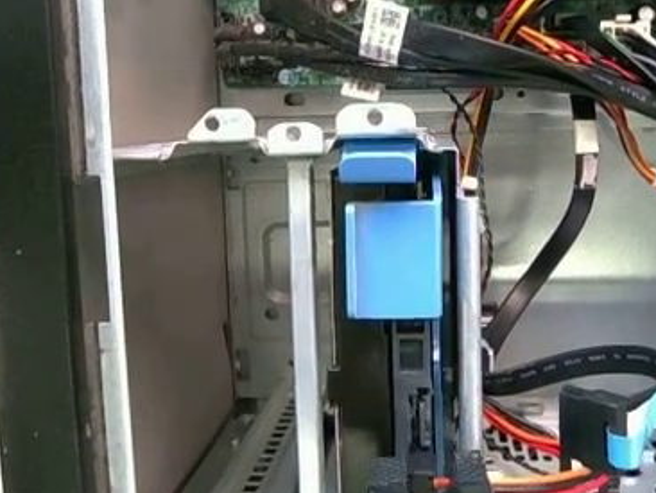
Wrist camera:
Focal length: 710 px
The distance from the camera to the spot at <628, 400> comes out to 13.2 centimeters.
The camera is separated from the spot at <527, 251> by 30.9 centimeters.
The range offset of the spot at <214, 104> beyond the spot at <135, 422> is 8.0 centimeters.
In camera coordinates, the spot at <45, 65> has a depth of 14.4 centimeters.
The z-distance from the camera to the spot at <495, 70> is 21.5 centimeters.
The depth of the spot at <11, 122> is 14.7 centimeters.
The Euclidean distance from the spot at <45, 65> to the spot at <11, 122> measures 1.4 centimeters.
